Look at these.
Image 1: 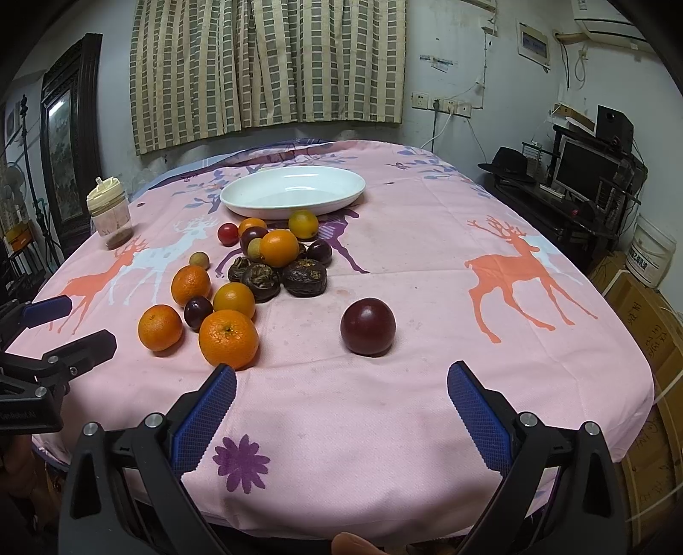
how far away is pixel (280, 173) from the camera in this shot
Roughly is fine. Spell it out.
five hundred fourteen millimetres
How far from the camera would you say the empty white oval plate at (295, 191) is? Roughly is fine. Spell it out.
four hundred seventy-five millimetres
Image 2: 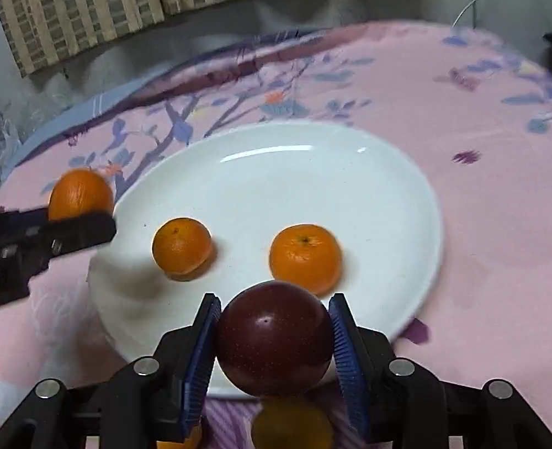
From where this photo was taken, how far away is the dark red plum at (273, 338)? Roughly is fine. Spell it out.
ninety-nine millimetres
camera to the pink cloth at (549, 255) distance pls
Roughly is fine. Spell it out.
one hundred eighty-five millimetres
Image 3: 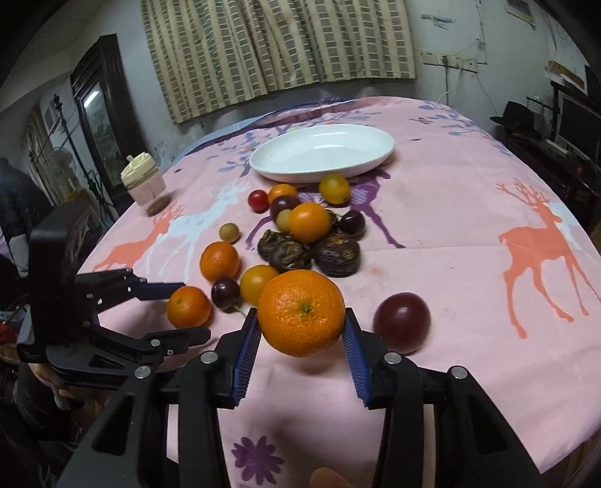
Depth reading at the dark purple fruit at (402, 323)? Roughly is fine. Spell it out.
one hundred twenty-seven millimetres
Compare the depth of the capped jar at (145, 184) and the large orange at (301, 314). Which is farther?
the capped jar
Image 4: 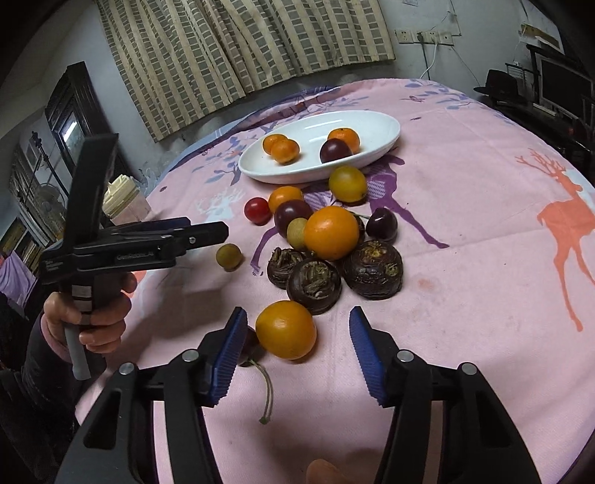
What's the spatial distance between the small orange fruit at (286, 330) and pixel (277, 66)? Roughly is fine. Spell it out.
one thousand one hundred thirty-one millimetres
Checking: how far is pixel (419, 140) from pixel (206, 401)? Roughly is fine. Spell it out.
three hundred sixty-nine millimetres
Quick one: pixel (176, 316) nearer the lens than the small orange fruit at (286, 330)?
no
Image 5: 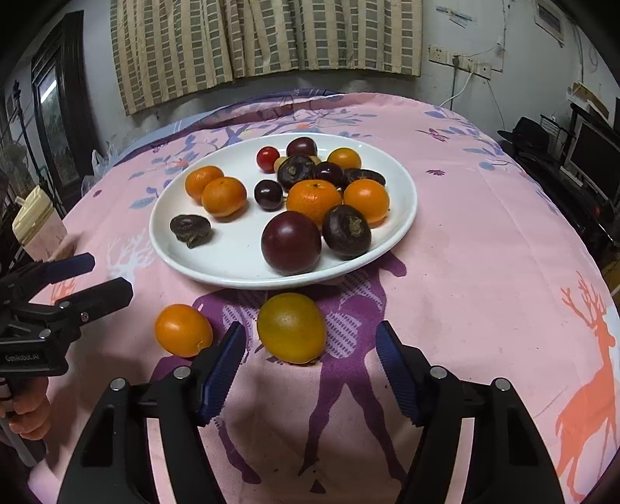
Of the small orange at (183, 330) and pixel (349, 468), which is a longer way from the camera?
the small orange at (183, 330)
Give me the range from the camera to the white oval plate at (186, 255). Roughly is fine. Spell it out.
one hundred seventy-nine millimetres
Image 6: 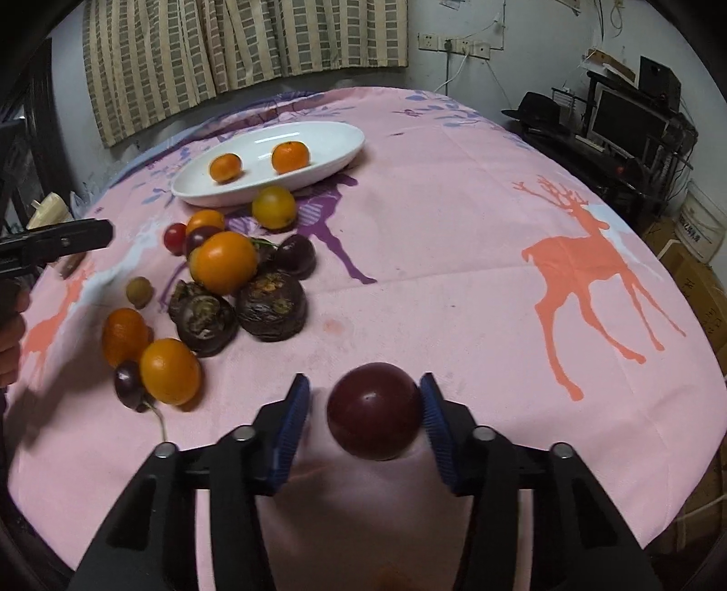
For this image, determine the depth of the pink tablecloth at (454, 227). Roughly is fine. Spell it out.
two hundred twelve millimetres
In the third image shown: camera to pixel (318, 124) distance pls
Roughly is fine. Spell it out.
five hundred fifty-four millimetres
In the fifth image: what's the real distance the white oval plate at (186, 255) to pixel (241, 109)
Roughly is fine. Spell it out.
four hundred thirty-one millimetres
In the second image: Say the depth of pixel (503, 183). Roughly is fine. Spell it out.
two hundred forty-three millimetres
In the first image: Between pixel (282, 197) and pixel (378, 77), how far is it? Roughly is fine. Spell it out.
nine hundred forty-eight millimetres
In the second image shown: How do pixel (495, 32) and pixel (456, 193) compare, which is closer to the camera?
pixel (456, 193)
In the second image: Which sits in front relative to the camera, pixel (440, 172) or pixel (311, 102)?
pixel (440, 172)
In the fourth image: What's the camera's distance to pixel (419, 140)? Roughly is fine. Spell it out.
two hundred seventy-six millimetres
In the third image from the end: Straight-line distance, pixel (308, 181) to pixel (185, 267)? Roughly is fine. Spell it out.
one hundred seventy-eight millimetres
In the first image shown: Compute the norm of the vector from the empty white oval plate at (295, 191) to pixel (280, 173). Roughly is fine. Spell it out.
eighty-three millimetres
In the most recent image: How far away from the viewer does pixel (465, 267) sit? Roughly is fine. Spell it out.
one hundred eighty-one millimetres
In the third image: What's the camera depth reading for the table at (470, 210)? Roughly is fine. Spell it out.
two hundred twenty millimetres
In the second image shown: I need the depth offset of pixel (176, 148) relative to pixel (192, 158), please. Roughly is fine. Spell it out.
seventy-nine millimetres
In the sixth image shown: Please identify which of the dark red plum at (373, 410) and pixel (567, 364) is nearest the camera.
the dark red plum at (373, 410)
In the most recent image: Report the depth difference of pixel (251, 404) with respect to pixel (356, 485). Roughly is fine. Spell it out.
twenty-nine millimetres
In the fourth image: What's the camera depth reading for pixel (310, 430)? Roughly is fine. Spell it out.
one hundred one millimetres
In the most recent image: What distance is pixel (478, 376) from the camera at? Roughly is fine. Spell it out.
one hundred thirty-two millimetres
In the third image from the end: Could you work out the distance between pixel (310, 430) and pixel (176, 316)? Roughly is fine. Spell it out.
one hundred sixty-eight millimetres
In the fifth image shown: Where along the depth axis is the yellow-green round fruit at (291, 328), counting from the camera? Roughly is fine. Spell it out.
one hundred seventeen millimetres
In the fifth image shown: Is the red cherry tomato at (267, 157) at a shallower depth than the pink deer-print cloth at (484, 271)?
no
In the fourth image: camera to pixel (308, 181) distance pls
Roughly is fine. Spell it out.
two hundred sixty millimetres
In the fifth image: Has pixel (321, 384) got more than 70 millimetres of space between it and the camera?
yes
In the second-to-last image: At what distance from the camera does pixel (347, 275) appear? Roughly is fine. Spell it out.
one hundred seventy-one millimetres
